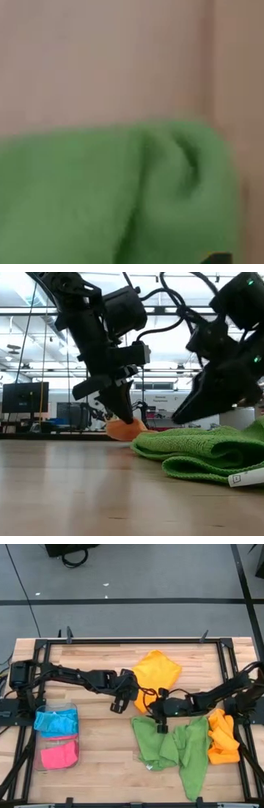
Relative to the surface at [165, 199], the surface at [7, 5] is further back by 8 cm.
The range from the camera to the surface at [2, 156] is 15 cm.
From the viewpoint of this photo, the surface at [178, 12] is 22 cm away.
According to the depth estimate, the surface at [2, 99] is 19 cm from the camera.
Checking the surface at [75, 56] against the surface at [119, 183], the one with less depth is the surface at [119, 183].
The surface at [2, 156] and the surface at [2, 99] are 4 cm apart.
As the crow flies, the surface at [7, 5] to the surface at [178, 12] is 6 cm.
